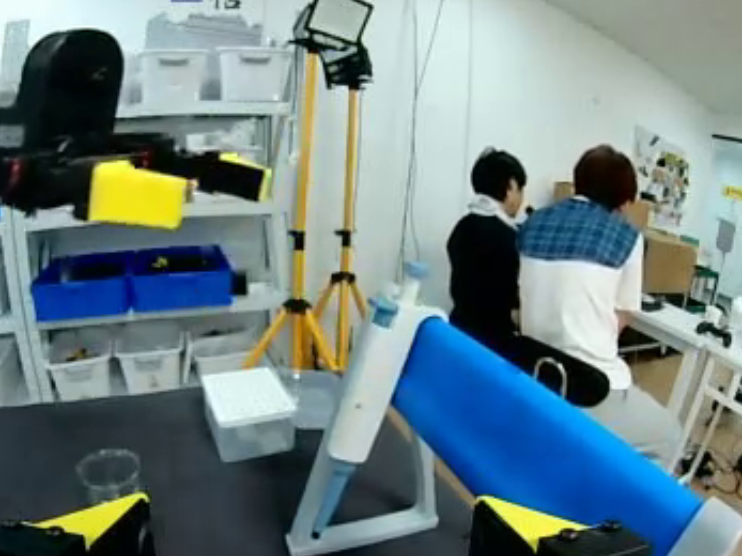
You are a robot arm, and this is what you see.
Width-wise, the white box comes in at 11.0 cm.
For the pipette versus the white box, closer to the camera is the pipette.
